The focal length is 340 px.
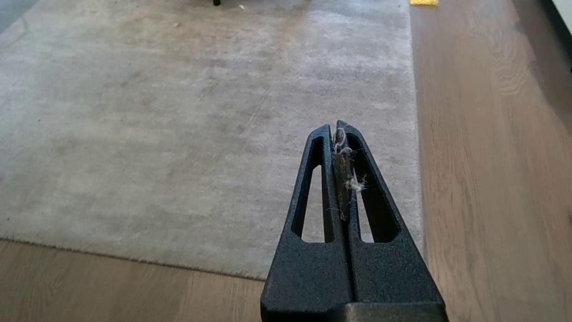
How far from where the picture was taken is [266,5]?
4.336 ft

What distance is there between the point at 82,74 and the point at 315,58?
29.29 inches

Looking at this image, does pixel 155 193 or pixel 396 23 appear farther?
pixel 396 23

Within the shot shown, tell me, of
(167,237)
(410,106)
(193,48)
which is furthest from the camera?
(193,48)

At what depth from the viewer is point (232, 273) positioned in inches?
28.78

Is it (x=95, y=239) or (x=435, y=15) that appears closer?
(x=95, y=239)

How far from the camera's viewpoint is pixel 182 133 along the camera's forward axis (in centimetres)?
95.0

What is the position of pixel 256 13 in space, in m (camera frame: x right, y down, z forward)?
(-0.112, -0.557, 1.288)

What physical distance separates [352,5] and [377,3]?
103mm

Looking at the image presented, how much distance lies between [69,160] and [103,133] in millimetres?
106

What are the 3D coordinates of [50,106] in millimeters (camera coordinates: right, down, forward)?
(-683, -158, 1021)

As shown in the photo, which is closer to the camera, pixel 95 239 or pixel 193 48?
pixel 95 239

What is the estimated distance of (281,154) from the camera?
2.959ft

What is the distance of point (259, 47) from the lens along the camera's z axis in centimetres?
116.7

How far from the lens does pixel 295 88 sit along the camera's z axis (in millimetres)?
1045

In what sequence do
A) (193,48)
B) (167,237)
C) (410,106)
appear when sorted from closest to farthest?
(167,237) → (410,106) → (193,48)

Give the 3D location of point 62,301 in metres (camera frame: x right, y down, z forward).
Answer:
(-0.454, 0.285, 0.717)

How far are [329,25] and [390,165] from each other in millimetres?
637

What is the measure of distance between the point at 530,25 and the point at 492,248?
99.4cm

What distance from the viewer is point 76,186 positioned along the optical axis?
86.1cm

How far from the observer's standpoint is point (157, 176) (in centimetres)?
87.2

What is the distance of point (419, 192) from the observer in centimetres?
82.2

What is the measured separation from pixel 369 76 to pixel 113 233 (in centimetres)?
83.0
